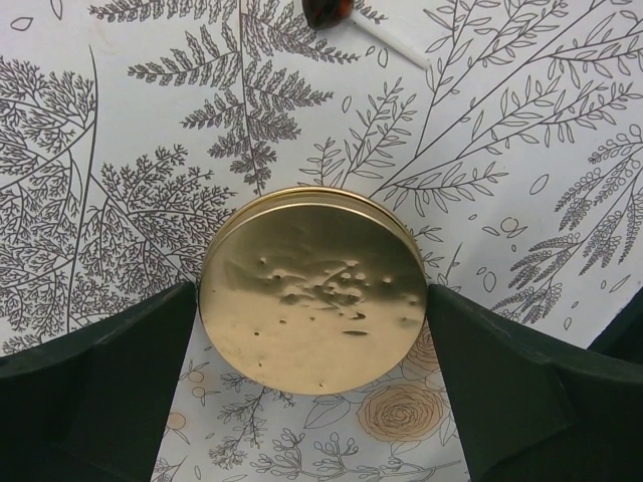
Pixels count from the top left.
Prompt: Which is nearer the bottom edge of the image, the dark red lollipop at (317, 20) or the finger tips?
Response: the finger tips

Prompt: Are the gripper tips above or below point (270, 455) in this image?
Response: above

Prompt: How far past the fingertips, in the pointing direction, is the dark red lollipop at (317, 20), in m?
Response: approx. 0.033 metres

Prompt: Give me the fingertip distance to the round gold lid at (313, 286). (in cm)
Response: approx. 1.2 centimetres

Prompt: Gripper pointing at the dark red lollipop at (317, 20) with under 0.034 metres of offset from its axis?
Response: no

